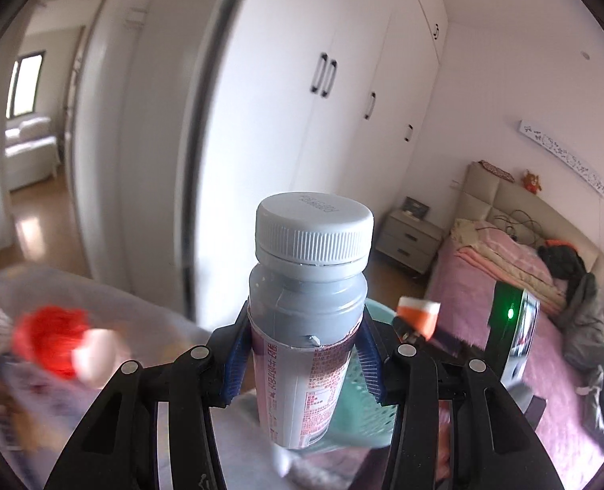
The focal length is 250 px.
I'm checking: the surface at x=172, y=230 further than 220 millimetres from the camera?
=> yes
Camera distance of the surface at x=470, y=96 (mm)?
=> 1472
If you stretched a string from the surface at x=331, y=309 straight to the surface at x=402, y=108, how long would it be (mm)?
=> 1575
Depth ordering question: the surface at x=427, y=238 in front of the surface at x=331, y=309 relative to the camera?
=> no
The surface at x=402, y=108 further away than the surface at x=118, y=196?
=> yes
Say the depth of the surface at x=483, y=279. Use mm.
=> 1058
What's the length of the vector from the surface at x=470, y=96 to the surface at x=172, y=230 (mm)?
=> 2384
